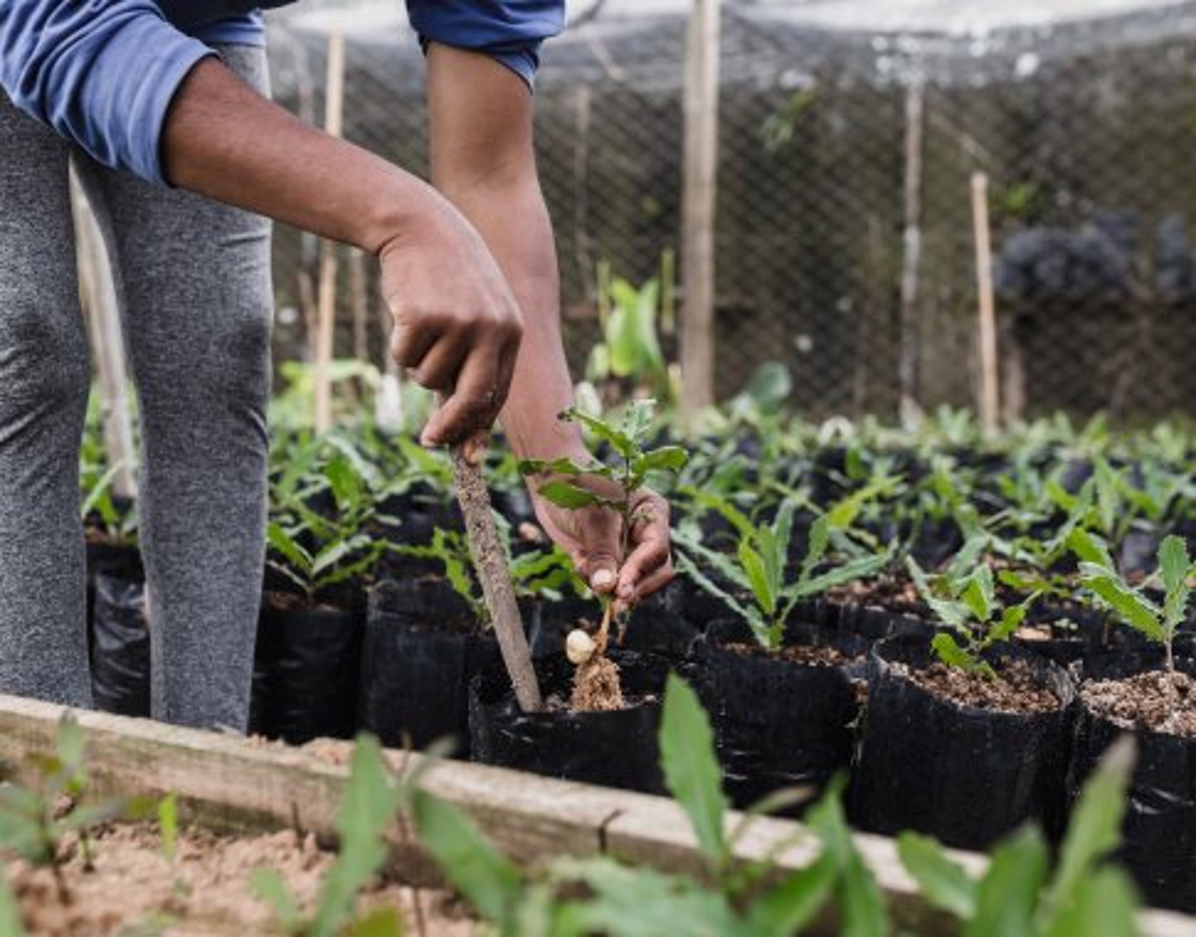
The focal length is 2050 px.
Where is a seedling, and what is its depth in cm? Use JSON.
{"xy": [610, 499], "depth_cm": 143.6}
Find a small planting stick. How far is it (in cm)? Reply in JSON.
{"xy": [496, 580], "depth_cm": 134.4}
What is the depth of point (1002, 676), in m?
1.550
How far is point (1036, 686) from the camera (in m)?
1.533
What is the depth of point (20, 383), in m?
1.491
